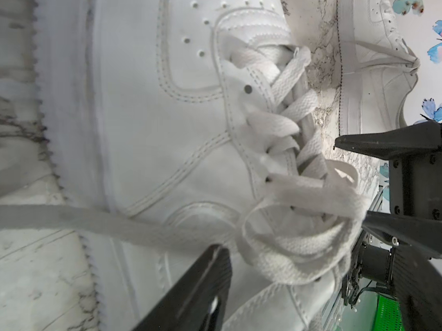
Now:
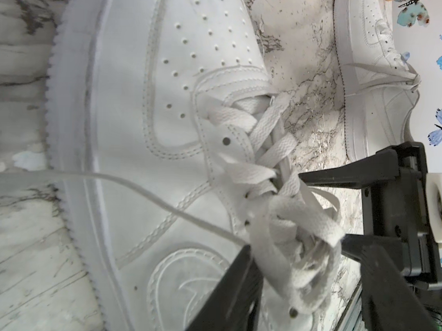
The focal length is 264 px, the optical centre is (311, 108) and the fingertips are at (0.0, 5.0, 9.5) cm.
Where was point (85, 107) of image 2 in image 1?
[86, 29]
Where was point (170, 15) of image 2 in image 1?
out of view
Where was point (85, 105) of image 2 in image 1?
[87, 27]
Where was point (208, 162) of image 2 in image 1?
[227, 109]
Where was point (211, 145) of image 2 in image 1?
[232, 91]
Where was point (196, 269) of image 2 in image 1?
[211, 226]
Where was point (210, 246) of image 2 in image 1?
[227, 202]
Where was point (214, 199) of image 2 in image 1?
[232, 151]
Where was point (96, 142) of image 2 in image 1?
[99, 74]
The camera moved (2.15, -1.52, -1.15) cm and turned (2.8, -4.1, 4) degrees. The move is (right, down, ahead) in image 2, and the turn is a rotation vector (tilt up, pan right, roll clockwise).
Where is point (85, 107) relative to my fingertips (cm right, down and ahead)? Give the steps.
Same point in image 1: (86, 29)
Lens distortion: small, but non-square pixels can throw off triangulation
Depth ~ 10.7 cm
Right of the camera = (x - centre x) * depth / focal length = (85 - 311) * 10.7 / 264 = -9.2 cm
Down from the camera = (y - centre y) * depth / focal length = (107 - 108) * 10.7 / 264 = 0.0 cm
From the fingertips = (right, down, depth) - fingertips = (-9.2, 0.0, 10.7) - (0.0, 5.0, 9.5) = (-9.2, -5.0, 1.2) cm
Between the fingers? no
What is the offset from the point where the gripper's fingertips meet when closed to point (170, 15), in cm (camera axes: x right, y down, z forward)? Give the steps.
Same point in image 1: out of view, so can't triangulate
Depth ~ 12.0 cm
Right of the camera ~ -6.4 cm
Down from the camera ~ -4.0 cm
From the fingertips = (right, down, depth) - fingertips = (-6.4, -4.0, 12.0) - (0.0, 5.0, 9.5) = (-6.4, -9.0, 2.5) cm
Between the fingers? no
